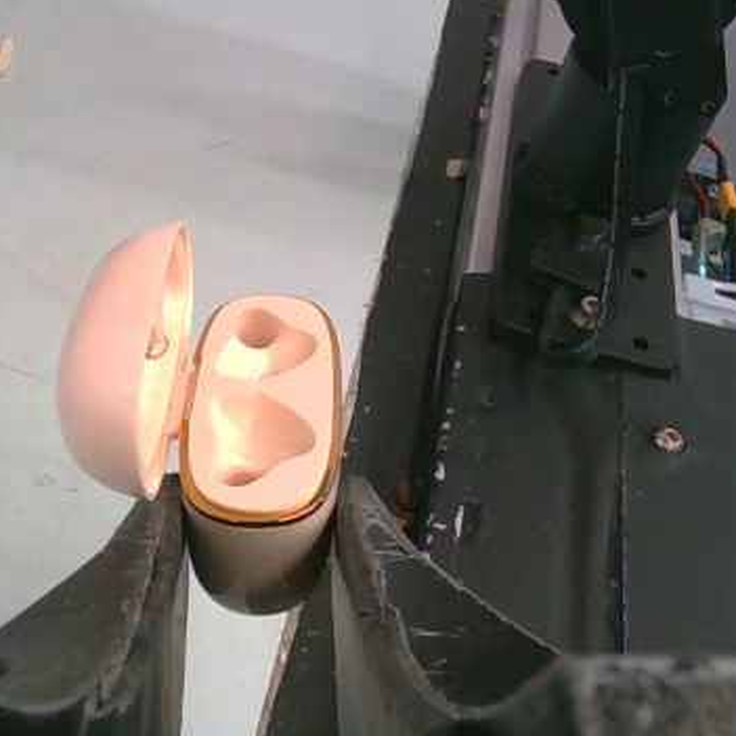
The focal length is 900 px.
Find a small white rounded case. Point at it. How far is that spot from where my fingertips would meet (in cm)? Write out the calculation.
Where the fingertips would meet: at (270, 495), depth ≈ 14.9 cm
Small white rounded case: at (237, 395), depth ≈ 13.0 cm
Forward = object depth - fingertip depth = 13.0 - 14.9 = -1.9 cm
Right of the fingertips ≈ -0.4 cm
Down from the fingertips ≈ -1.7 cm
Distance = √(forward² + right² + down²) = √((-1.9)² + (-0.4)² + (-1.7)²) = 2.6 cm
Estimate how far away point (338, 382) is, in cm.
13.5
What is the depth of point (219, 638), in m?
0.245
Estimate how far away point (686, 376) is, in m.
0.328
